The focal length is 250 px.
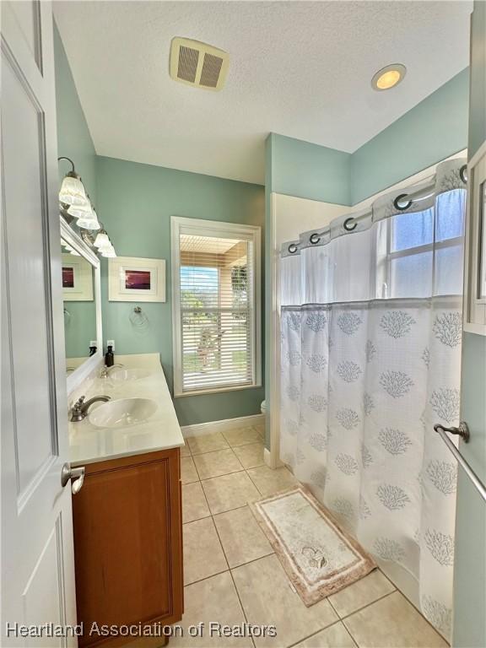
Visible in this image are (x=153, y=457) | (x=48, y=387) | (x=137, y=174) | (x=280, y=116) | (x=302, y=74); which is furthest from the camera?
(x=137, y=174)

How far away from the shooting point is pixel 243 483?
1980 mm

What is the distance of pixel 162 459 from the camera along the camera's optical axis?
0.99 m

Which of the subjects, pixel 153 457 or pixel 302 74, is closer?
pixel 153 457

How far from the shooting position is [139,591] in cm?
98

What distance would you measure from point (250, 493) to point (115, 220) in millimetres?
2616

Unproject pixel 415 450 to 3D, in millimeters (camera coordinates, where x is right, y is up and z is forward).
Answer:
(789, -577, 1140)

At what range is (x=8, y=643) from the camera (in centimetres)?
43

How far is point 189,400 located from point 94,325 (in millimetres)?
1207

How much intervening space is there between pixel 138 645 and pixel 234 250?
2782 mm

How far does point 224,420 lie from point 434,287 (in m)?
2.39

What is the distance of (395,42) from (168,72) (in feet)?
4.04

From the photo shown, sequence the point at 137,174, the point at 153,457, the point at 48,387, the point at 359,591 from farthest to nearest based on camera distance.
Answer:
the point at 137,174 → the point at 359,591 → the point at 153,457 → the point at 48,387

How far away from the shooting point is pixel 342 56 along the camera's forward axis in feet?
4.48

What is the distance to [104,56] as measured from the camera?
1.36 m

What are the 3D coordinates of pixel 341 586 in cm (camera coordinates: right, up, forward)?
(49, -130, 124)

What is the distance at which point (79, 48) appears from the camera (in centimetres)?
131

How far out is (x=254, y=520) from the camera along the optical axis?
1.63 metres

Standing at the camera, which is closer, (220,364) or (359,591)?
(359,591)

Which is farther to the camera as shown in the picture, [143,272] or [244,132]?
[143,272]

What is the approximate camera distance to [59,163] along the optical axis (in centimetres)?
127

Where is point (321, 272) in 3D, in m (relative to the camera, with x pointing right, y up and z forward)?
(0.53, 0.35, 1.68)

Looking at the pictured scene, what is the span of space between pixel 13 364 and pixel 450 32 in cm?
227
